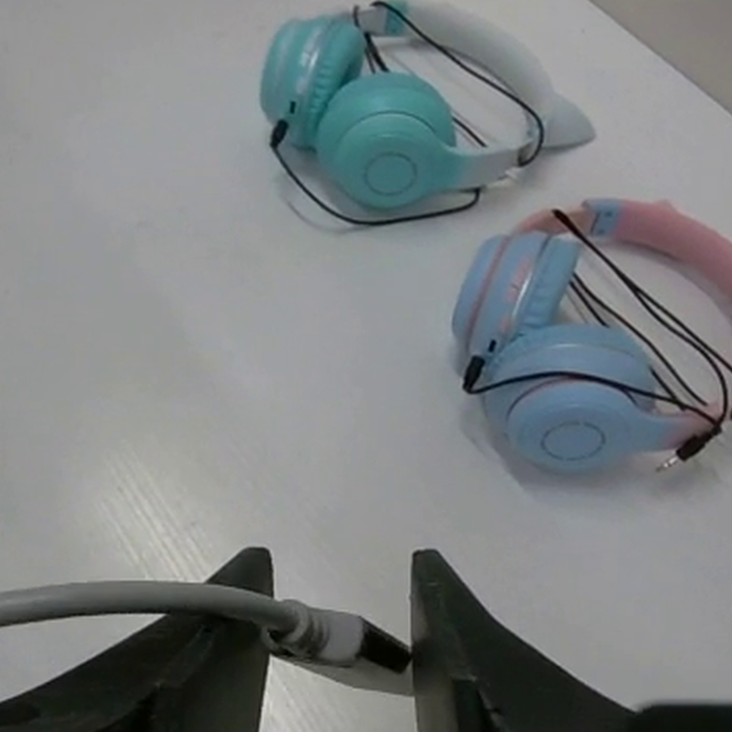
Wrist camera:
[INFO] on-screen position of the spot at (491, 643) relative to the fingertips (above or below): below
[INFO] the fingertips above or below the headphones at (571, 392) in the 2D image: below
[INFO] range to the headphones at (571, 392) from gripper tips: 29cm
